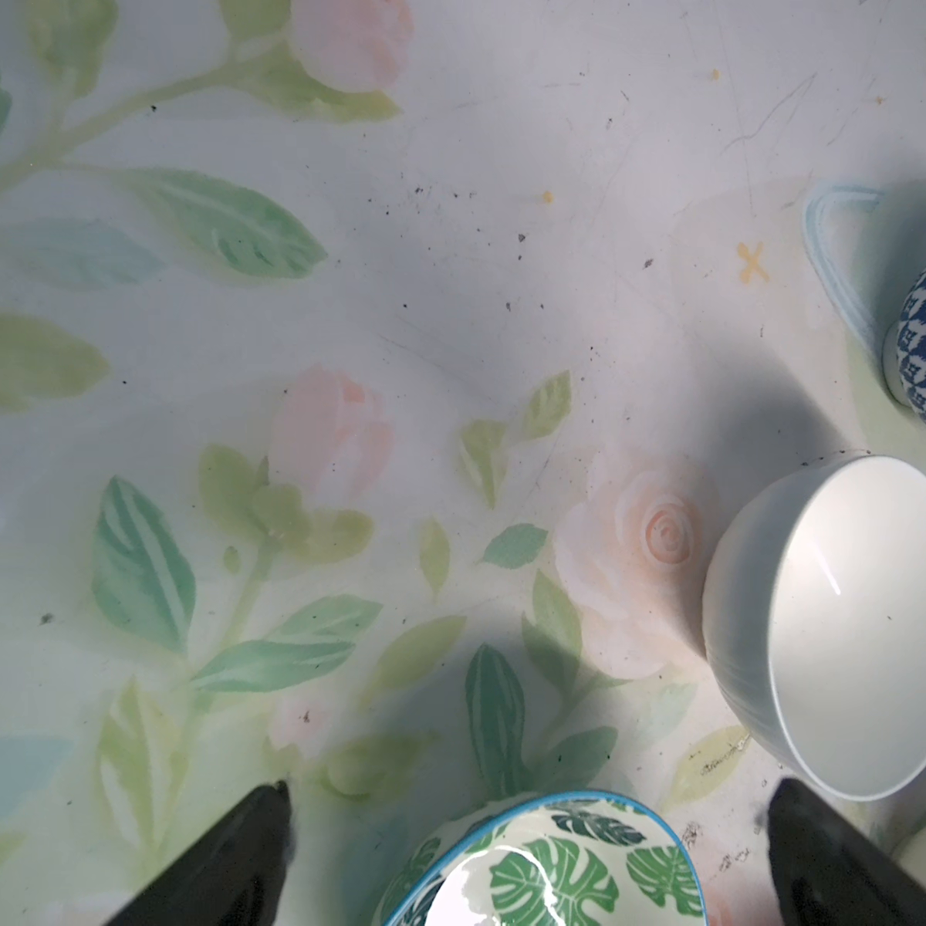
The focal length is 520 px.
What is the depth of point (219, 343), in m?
0.161
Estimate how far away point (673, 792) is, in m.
0.233
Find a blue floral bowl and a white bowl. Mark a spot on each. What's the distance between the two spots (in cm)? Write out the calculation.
Blue floral bowl: at (576, 856), depth ≈ 19.4 cm
White bowl: at (839, 573), depth ≈ 24.6 cm
Gap in the image plane ≈ 15.8 cm
Depth gap = 24.6 − 19.4 = 5.2 cm
Total distance = √(gap in the image plane² + depth gap²) = √(15.8² + 5.2²) = 16.6 cm
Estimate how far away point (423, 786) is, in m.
0.187
